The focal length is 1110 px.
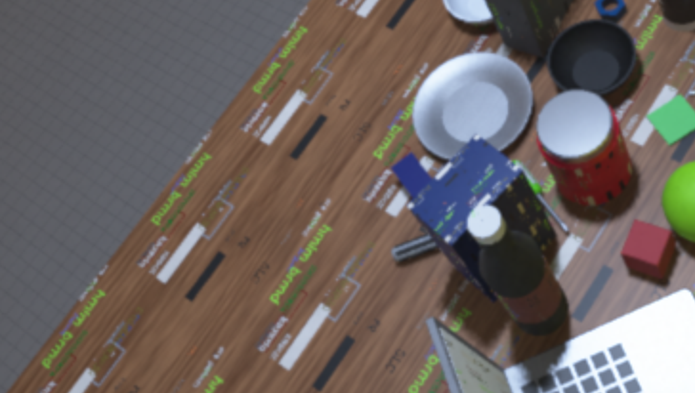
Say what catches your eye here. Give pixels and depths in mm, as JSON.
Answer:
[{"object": "box", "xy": [472, 189], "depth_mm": 1066}, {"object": "bowl", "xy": [592, 58], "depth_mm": 1262}]

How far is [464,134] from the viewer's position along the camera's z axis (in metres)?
1.282

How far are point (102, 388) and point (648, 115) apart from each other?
690 millimetres

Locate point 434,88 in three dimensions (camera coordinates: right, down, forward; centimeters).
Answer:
(10.3, -12.8, 131.2)

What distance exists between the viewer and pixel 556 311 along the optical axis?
112.0cm

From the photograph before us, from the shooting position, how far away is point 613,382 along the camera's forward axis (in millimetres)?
1092

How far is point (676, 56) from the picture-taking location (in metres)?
1.228

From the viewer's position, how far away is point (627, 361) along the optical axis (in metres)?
1.095

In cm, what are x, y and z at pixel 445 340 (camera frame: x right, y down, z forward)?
(8.7, 12.6, 98.5)

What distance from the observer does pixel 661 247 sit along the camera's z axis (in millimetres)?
1101

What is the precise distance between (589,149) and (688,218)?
118 millimetres

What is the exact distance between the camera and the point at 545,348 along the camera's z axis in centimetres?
114.6

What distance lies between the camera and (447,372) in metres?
0.960
